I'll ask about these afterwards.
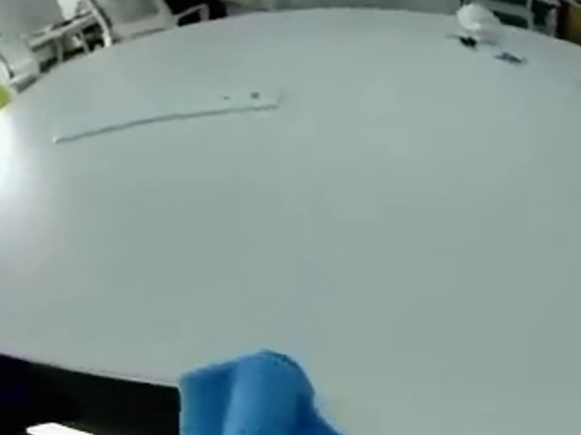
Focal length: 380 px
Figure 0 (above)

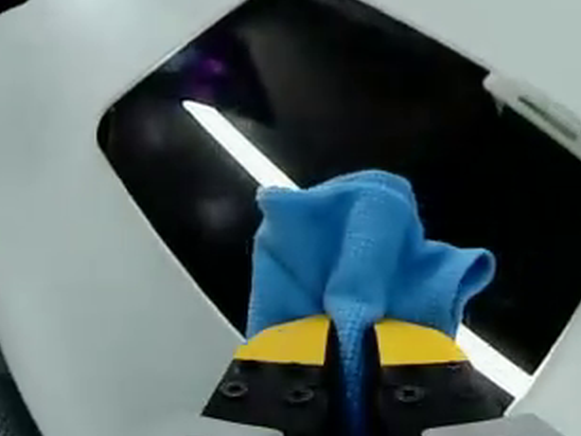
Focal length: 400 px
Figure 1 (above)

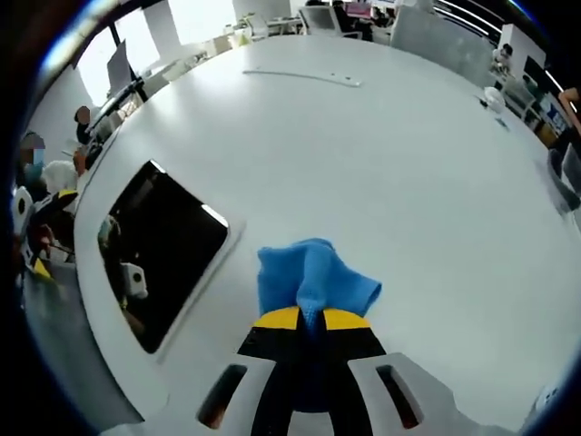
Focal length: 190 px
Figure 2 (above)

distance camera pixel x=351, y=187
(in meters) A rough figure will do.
Its depth is about 0.17 m.
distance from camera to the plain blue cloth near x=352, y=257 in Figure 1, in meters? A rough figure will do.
Looks like 0.12 m.
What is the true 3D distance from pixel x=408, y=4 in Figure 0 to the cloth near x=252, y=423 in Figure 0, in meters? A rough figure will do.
Around 1.01 m, point to point.
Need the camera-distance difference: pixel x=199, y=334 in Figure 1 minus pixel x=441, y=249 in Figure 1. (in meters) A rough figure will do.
Pixel x=199, y=334 in Figure 1 is 0.03 m farther back.
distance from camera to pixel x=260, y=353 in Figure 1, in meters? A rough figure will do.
I'd say 0.10 m.
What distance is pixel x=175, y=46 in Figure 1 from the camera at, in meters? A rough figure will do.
I'd say 0.22 m.
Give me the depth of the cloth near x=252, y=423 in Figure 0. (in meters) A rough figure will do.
The cloth near x=252, y=423 in Figure 0 sits about 0.10 m away.
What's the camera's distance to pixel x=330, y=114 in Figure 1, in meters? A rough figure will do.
Depth: 0.17 m.
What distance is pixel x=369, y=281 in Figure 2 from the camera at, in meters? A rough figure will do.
Around 0.12 m.
